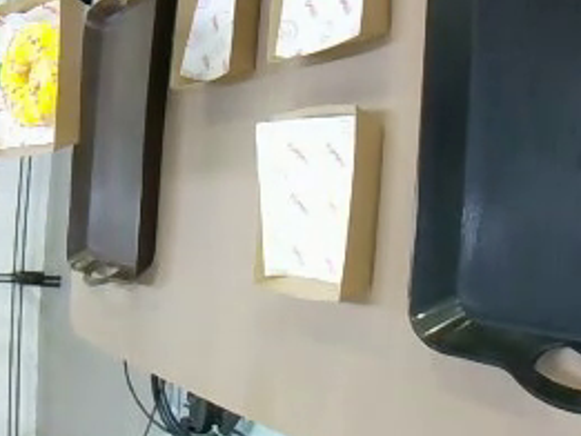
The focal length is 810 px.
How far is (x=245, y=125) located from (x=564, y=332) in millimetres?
420

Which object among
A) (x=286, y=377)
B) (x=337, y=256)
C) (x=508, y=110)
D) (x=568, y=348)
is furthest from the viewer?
(x=286, y=377)

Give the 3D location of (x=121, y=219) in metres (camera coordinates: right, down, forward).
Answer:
(-0.217, 0.000, 1.024)

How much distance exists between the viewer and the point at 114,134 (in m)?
1.07

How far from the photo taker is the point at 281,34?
686mm

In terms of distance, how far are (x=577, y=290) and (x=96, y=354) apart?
3296 mm

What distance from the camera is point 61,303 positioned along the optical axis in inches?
158.89

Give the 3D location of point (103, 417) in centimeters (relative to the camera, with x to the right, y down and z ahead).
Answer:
(-82.3, 86.5, 340.8)

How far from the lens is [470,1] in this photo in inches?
20.25

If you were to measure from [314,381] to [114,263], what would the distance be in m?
0.47

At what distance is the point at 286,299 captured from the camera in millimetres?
691

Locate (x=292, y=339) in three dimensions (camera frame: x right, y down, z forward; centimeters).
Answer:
(0.2, 10.2, 67.7)

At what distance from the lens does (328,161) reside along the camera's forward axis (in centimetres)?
62.3

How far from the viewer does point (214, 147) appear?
0.82 metres

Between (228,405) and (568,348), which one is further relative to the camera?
(228,405)

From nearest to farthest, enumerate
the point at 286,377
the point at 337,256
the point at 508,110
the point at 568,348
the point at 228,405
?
the point at 568,348 < the point at 508,110 < the point at 337,256 < the point at 286,377 < the point at 228,405

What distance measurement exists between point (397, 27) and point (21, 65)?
34.7 cm

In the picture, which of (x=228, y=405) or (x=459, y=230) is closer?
(x=459, y=230)

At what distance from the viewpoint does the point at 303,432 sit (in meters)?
0.66

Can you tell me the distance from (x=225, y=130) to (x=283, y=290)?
22.1 cm

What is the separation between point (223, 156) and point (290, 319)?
20.5 cm

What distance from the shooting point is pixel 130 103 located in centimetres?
102.3

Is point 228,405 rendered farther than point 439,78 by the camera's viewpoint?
Yes
